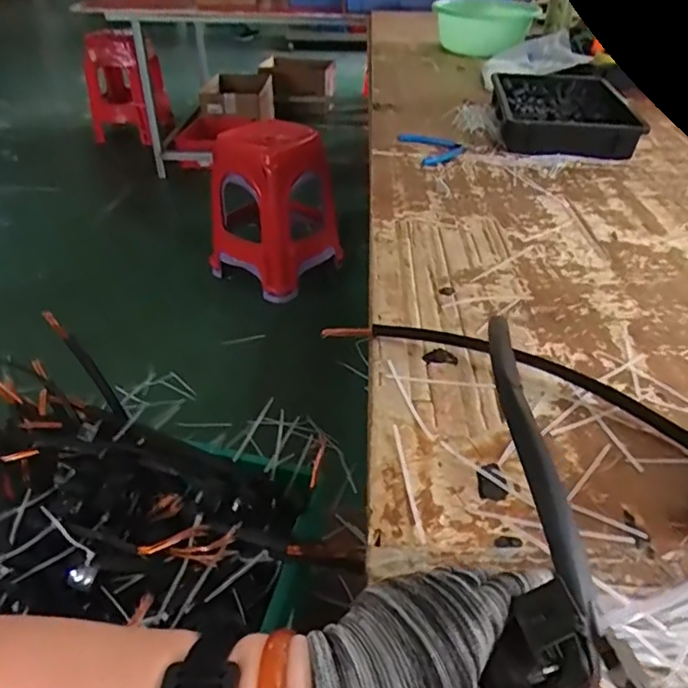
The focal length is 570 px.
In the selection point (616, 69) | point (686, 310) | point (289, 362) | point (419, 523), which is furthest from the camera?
point (289, 362)

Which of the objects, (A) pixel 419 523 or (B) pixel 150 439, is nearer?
(A) pixel 419 523

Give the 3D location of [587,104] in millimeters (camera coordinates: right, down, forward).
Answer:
(515, -507, 1215)

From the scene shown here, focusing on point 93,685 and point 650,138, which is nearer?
point 93,685

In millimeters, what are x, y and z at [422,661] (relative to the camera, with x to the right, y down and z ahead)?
(36, 146, 264)

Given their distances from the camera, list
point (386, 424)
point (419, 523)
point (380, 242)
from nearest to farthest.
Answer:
point (419, 523) < point (386, 424) < point (380, 242)

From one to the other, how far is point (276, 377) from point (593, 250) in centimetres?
125.8

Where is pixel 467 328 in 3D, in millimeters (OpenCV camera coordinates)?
(133, -16, 618)

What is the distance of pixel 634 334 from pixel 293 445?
0.51 meters

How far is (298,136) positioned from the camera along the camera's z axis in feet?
5.72

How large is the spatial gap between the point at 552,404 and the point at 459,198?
46.1 cm

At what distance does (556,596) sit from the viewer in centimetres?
28.0

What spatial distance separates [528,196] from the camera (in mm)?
895

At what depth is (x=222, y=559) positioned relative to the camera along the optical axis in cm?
75.2

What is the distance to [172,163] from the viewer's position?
272.2 cm

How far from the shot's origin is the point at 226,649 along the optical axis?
0.28 m

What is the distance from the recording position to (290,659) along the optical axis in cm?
27.6

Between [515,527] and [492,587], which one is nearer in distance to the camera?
[492,587]

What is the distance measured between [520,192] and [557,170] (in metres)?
0.13

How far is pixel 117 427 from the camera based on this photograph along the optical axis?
0.89 metres

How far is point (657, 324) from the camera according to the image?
627 mm

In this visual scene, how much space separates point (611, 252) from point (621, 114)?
0.52m

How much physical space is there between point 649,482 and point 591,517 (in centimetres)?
6.9
